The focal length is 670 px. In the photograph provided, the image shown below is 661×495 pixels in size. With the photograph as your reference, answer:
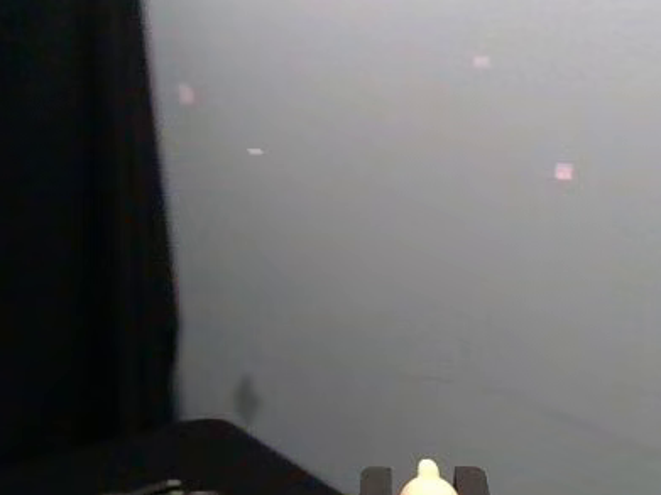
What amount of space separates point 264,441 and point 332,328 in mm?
235

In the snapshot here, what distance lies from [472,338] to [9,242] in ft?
2.276

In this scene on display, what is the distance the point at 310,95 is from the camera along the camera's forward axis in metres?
0.710

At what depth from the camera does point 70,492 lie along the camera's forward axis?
0.753 meters

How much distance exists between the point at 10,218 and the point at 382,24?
0.616m

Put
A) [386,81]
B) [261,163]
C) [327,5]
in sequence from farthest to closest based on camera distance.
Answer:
1. [261,163]
2. [327,5]
3. [386,81]

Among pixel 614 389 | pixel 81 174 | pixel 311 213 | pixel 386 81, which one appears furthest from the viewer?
pixel 81 174

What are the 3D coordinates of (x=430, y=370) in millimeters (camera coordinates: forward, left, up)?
(598, -91, -113)

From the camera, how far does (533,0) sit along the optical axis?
0.475 m

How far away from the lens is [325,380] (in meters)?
0.736

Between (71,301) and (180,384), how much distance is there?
0.677 ft

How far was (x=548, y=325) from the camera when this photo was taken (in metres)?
0.488

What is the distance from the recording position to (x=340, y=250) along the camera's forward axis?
2.265ft

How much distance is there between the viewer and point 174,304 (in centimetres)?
104.6

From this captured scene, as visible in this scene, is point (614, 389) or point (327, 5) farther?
point (327, 5)

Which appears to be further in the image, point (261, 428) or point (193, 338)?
point (193, 338)

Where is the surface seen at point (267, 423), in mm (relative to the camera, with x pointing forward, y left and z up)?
(853, 79, -226)

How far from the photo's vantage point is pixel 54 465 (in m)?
0.819

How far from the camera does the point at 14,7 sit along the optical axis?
3.068 feet

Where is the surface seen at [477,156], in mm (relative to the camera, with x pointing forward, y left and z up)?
(531, -119, 73)

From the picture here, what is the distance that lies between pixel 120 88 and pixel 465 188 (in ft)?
2.088

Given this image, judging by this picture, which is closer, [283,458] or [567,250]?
[567,250]

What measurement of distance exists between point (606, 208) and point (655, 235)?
0.130ft
